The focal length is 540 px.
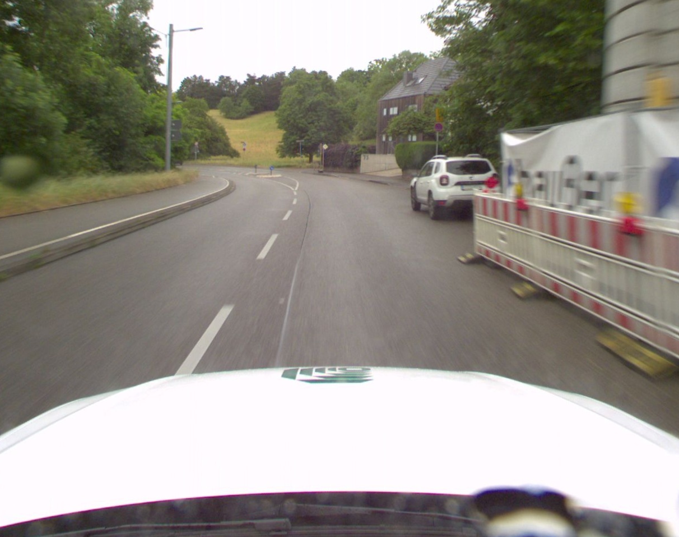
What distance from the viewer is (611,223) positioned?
464 cm

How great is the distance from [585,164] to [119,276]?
5907 mm

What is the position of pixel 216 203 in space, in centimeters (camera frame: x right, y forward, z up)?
(-465, 2022, 242)

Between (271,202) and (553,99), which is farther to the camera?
(271,202)

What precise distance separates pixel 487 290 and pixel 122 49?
154 feet

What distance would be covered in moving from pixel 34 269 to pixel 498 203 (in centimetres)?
671

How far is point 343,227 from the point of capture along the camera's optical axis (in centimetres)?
1268

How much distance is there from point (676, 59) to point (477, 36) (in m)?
14.1

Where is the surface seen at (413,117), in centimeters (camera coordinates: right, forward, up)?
(507, 3641, 1024)

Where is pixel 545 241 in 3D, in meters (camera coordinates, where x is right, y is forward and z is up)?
(2.26, 6.12, 0.32)

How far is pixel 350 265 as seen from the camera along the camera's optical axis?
819cm

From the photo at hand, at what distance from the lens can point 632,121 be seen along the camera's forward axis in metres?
4.33

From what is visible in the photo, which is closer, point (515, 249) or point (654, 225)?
point (654, 225)

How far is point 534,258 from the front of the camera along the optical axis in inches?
253

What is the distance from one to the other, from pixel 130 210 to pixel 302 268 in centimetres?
923

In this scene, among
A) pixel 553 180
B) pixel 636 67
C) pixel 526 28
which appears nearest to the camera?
pixel 636 67

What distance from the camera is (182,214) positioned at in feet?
53.4

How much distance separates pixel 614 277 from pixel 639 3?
2.37 m

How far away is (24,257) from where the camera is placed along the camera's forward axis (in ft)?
27.2

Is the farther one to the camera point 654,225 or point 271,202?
point 271,202

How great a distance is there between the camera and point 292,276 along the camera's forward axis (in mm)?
7438

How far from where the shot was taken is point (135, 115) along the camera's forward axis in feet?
84.8

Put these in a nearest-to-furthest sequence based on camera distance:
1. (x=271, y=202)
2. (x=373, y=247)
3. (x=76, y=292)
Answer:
(x=76, y=292) < (x=373, y=247) < (x=271, y=202)
